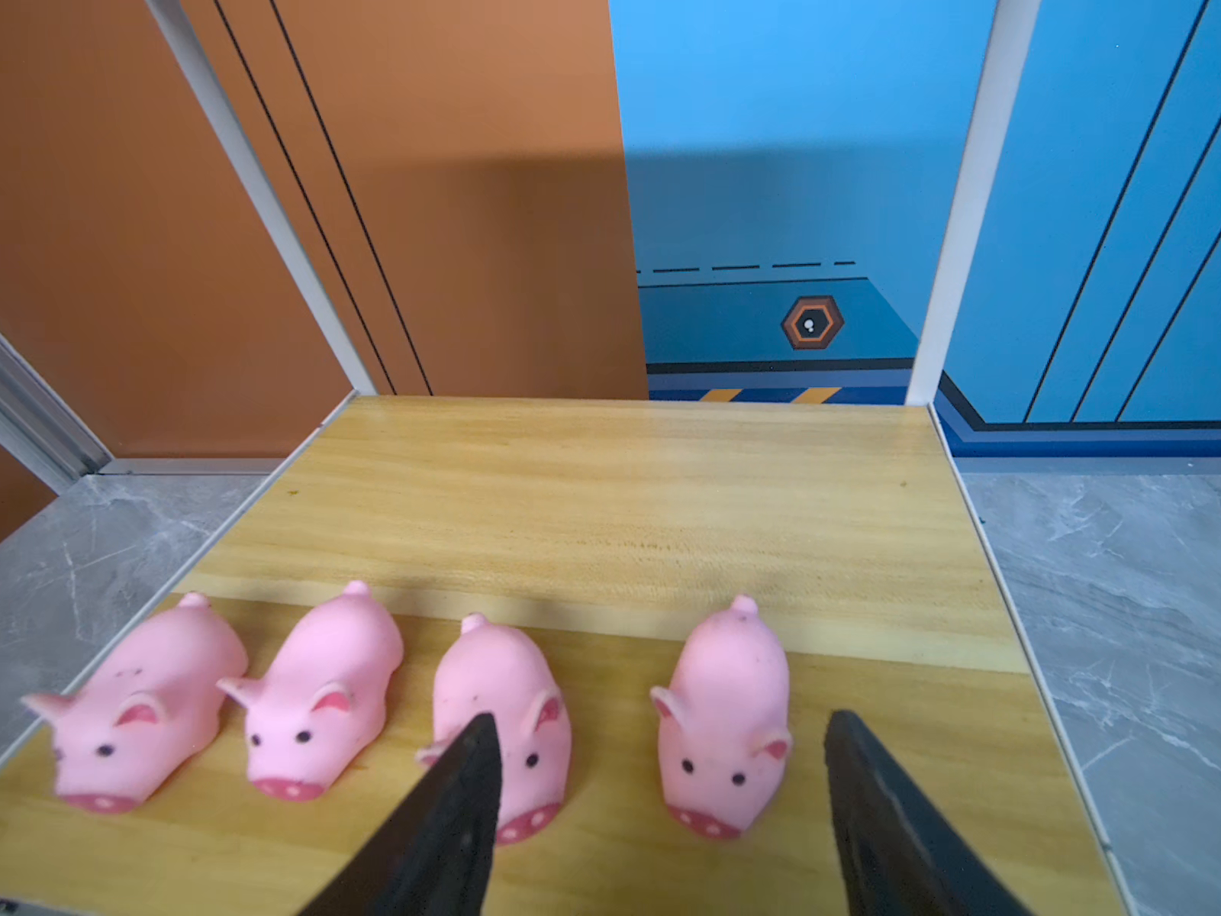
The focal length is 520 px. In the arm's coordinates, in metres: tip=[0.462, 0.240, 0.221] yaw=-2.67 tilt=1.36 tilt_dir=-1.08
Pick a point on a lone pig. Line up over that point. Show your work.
Lone pig: pixel (720, 714)
Where the gripper would land: (670, 805)
Gap right in the picture ≈ 0.013 m
Gap up in the picture ≈ 0.012 m
Picture right, in the arm's axes = (cos(yaw), sin(yaw)) = (cos(-2.67), sin(-2.67)) = (-0.891, -0.454)
Picture up, in the arm's axes = (-sin(yaw), cos(yaw)) = (0.454, -0.891)
Move = gap right · picture right + gap up · picture up = 0.013 · (-0.891, -0.454) + 0.012 · (0.454, -0.891) = (-0.006, -0.017) m
Target = tip + move = (0.462, 0.240) + (-0.006, -0.017) = (0.456, 0.223) m
Distance to move = √((-0.006)² + (-0.017)²) = 0.018 m
Lined up to begin with (within 0.02 m)? 0.018 < 0.02, so yes
